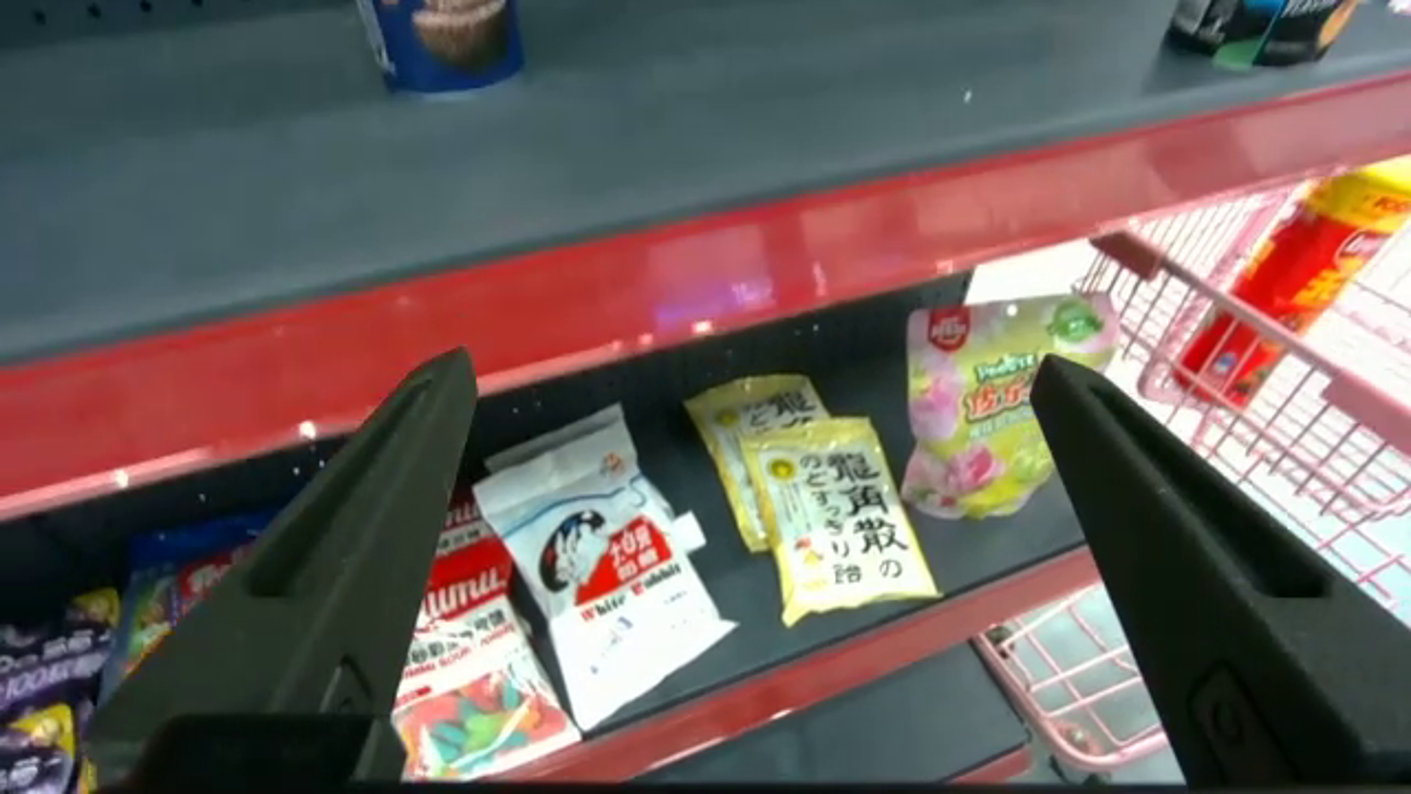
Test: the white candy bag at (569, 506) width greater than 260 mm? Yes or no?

no

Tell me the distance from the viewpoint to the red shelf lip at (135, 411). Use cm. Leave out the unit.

21.1

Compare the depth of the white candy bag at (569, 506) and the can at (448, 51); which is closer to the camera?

can

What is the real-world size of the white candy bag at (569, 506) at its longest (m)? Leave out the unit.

0.209

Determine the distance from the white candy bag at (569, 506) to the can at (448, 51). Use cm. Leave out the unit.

37.6

